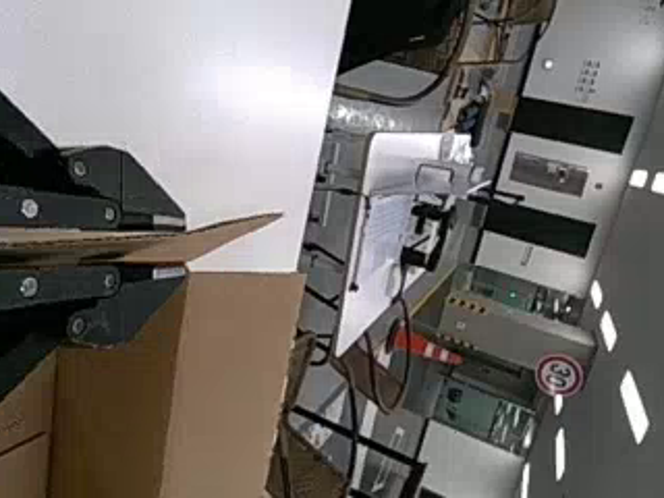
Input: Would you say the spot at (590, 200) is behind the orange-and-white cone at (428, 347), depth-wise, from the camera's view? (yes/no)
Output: yes
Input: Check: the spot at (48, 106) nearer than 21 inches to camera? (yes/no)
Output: yes
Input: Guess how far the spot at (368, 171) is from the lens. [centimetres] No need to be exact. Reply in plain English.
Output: The camera sees the spot at (368, 171) at a depth of 103 centimetres.
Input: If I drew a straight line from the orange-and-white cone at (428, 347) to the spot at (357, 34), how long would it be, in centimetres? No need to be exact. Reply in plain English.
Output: The segment joining the orange-and-white cone at (428, 347) and the spot at (357, 34) has a length of 416 centimetres.
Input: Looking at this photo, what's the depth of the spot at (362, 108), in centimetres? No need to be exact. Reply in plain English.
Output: The range from the camera to the spot at (362, 108) is 305 centimetres.
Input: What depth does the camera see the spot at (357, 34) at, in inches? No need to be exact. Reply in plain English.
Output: The spot at (357, 34) sits 44 inches from the camera.
